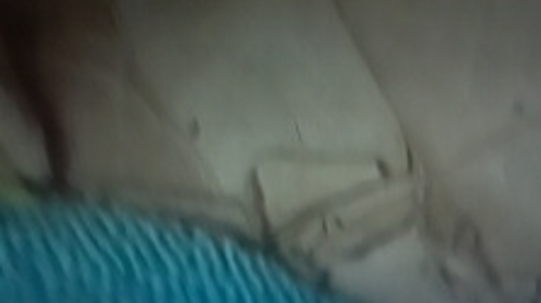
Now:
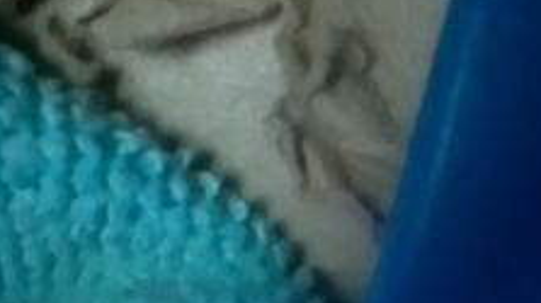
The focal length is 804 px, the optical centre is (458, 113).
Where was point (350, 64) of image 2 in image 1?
[465, 240]
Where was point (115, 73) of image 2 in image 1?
[326, 272]
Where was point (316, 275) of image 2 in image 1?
out of view
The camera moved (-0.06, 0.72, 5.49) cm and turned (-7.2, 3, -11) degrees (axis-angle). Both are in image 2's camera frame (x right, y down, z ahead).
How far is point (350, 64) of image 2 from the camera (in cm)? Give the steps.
Same point in image 1: (465, 240)
Lens distortion: small
Without the rotation = (465, 240) rotated by (7.2, -3, 11) degrees = (409, 134)
Disparity in y = 134 − 64 = 70 px
Pixels from centre = 134 − 113 = 21 px
Depth = (focal length × move down − pixels from centre × move ahead) / disparity = (804 × 0.72 − 21 × 5.49) / 70 = (578.88 − 115.29) / 70 = 463.59 / 70 = 6.6 cm
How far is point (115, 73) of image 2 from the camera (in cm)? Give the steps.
Same point in image 1: (326, 272)
Lens distortion: small
Without the rotation = (326, 272) rotated by (7.2, -3, 11) degrees = (267, 139)
Disparity in x = 267 − 115 = 152 px
Pixels from centre = 267 − 458 = -191 px
Depth = (focal length × move right − pixels from centre × move ahead) / disparity = (804 × (-0.06) − (-191) × 5.49) / 152 = (-48.24 − (-1048.59)) / 152 = 1000.35 / 152 = 6.6 cm
